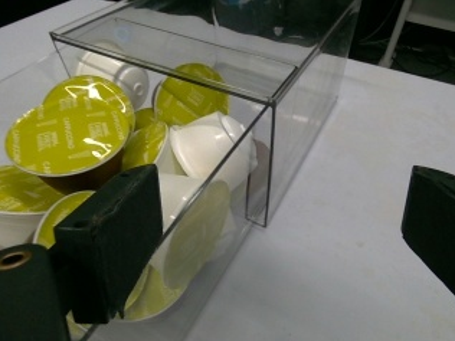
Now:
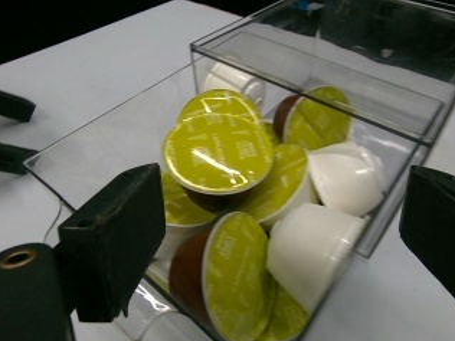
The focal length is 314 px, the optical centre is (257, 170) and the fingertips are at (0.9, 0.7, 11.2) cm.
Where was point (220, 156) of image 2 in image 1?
[69, 139]
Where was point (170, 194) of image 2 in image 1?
[29, 186]
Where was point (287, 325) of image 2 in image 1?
[161, 298]
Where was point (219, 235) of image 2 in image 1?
[57, 214]
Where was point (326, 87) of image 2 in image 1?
[193, 63]
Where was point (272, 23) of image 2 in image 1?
[153, 9]
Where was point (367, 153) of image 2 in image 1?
[230, 121]
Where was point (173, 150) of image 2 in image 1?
[17, 138]
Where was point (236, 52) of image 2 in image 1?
[109, 39]
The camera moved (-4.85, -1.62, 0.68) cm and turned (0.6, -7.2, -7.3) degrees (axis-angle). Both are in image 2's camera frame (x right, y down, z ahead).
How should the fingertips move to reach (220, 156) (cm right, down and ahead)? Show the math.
Same point in image 1: (69, 139)
Lens distortion: small
With the camera's turn undone = (69, 139) rotated by (-0.6, 7.2, 7.3) degrees = (124, 124)
Disparity in x = 124 − 220 = -96 px
Pixels from centre = 124 − 257 = -133 px
Depth = (focal length × move right − pixels from centre × move ahead) ÷ disparity = (314 × (-4.85) − (-133) × 0.68) ÷ (-96) = (-1522.9 − (-90.44)) ÷ (-96) = -1432.46 ÷ (-96) = 14.9 cm
Right of the camera = (x − centre x) × depth ÷ focal length = (220 − 257) × 14.9 ÷ 314 = -1.8 cm
Down from the camera = (y − centre y) × depth ÷ focal length = (156 − 170) × 14.9 ÷ 314 = -0.7 cm
Offset = (right, down, depth) − fingertips = (-1.8, -0.7, 14.9) − (0.9, 0.7, 11.2) = (-2.7, -1.4, 3.7) cm
Would closing now pinch that exact spot? no
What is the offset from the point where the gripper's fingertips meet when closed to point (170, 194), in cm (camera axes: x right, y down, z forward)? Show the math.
Same point in image 1: (29, 186)
Lens distortion: small
With the camera's turn undone = (29, 186) rotated by (-0.6, 7.2, 7.3) degrees = (84, 163)
Disparity in x = 84 − 170 = -86 px
Pixels from centre = 84 − 257 = -173 px
Depth = (focal length × move right − pixels from centre × move ahead) ÷ disparity = (314 × (-4.85) − (-173) × 0.68) ÷ (-86) = (-1522.9 − (-117.64)) ÷ (-86) = -1405.26 ÷ (-86) = 16.3 cm
Right of the camera = (x − centre x) × depth ÷ focal length = (170 − 257) × 16.3 ÷ 314 = -4.5 cm
Down from the camera = (y − centre y) × depth ÷ focal length = (194 − 170) × 16.3 ÷ 314 = 1.2 cm
Offset = (right, down, depth) − fingertips = (-4.5, 1.2, 16.3) − (0.9, 0.7, 11.2) = (-5.4, 0.5, 5.1) cm
Would closing now pinch that exact spot? no
